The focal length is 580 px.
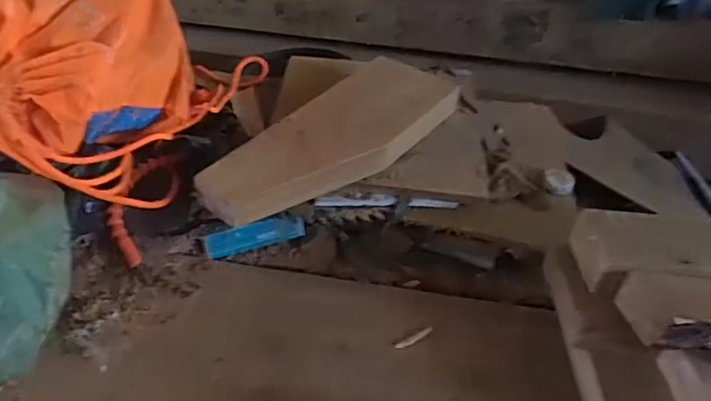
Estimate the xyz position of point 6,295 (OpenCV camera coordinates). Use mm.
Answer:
(-296, 81, 458)

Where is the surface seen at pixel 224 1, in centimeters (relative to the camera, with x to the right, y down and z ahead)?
(-24.8, -37.3, 106.5)

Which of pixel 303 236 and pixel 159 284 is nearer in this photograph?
pixel 159 284

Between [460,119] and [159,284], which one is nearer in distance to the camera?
[159,284]

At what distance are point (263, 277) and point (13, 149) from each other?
280 millimetres

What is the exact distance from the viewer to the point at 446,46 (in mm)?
1115

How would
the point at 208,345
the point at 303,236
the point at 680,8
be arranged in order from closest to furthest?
the point at 208,345, the point at 303,236, the point at 680,8

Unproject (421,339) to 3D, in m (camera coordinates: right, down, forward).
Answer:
(0.061, 0.132, 0.573)

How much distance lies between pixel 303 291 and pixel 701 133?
2.682ft

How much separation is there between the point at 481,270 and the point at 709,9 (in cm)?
66.8

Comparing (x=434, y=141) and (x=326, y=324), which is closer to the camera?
(x=326, y=324)

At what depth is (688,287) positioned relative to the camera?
53.3 centimetres

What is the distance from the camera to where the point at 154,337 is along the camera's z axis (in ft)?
1.729

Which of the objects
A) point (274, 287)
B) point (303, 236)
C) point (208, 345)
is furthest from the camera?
point (303, 236)

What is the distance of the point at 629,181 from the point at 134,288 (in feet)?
2.656

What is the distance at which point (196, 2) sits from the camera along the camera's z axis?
1.072 meters

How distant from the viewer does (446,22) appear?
1089 mm

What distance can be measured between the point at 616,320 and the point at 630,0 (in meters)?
0.696

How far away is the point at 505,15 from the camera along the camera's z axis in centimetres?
108.0

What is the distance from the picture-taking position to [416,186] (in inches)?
25.40

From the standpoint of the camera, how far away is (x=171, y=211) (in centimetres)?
62.5

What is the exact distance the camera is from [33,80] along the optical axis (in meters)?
0.489

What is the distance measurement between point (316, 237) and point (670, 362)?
0.340 metres
